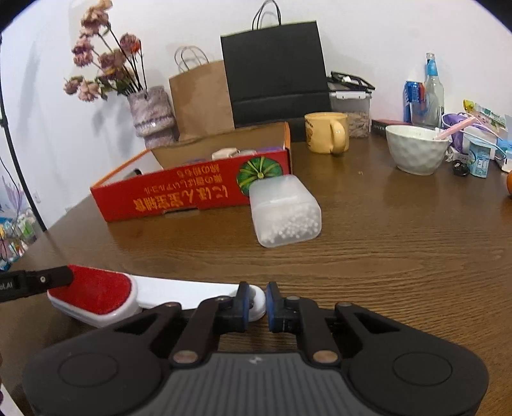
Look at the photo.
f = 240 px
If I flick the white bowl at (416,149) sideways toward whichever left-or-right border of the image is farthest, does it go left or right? left
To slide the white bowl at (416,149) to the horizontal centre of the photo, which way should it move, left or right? left
